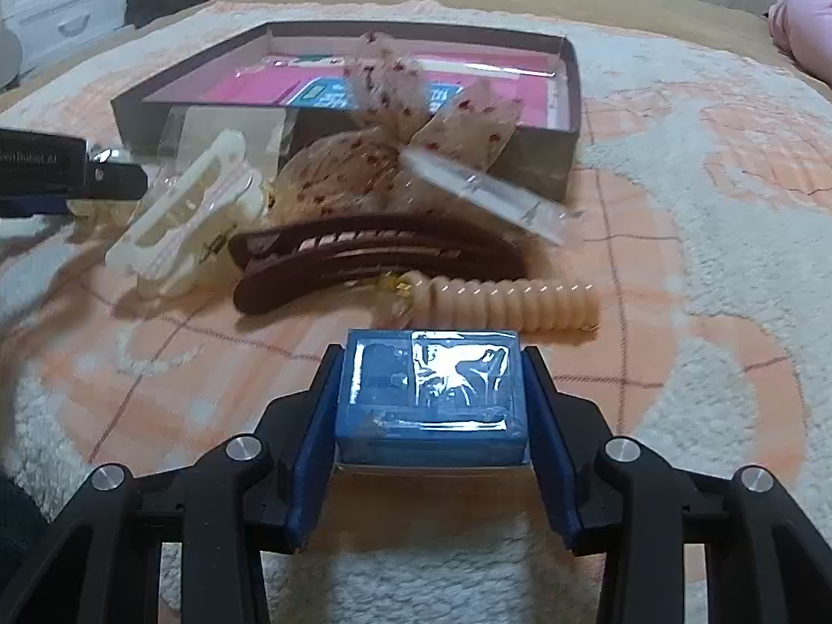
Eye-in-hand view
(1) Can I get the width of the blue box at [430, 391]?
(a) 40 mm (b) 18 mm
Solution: a
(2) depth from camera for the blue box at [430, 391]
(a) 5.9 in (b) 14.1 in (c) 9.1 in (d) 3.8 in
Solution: d
